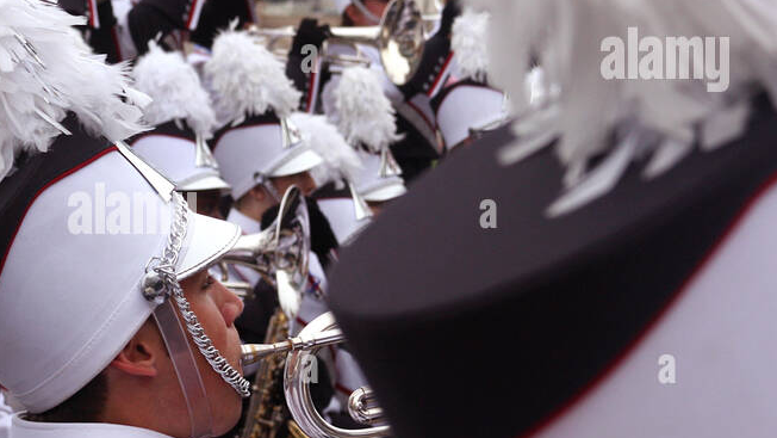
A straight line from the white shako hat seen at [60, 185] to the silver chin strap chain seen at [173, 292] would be 0.6 feet long.
